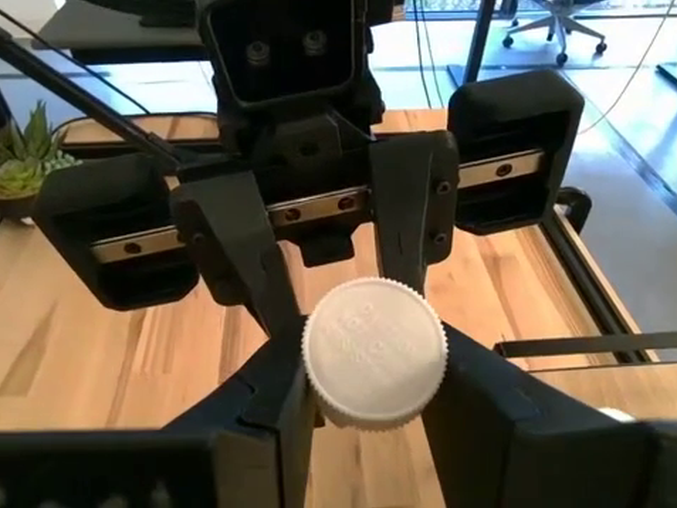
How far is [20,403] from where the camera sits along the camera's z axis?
1.384ft

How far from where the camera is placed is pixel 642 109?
267.6 centimetres

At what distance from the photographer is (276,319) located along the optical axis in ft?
0.455

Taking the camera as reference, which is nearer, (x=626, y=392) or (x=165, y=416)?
(x=626, y=392)

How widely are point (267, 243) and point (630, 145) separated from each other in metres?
2.776

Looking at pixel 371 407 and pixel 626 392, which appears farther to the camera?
pixel 626 392

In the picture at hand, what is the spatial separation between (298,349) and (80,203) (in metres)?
0.106

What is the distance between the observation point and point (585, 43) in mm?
3244

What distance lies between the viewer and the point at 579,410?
0.063 metres

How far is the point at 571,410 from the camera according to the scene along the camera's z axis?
0.063 metres

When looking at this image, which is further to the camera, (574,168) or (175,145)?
(574,168)

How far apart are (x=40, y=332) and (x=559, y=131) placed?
1.710 feet

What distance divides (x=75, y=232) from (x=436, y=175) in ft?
0.415

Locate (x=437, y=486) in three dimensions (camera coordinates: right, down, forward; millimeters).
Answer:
(83, 195, 388)

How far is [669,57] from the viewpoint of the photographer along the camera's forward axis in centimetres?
304.7

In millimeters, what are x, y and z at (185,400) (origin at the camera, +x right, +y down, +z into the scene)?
(-146, 140, 432)

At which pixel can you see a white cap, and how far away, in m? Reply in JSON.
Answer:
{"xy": [373, 351], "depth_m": 0.083}

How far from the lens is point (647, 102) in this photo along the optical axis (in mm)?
2734
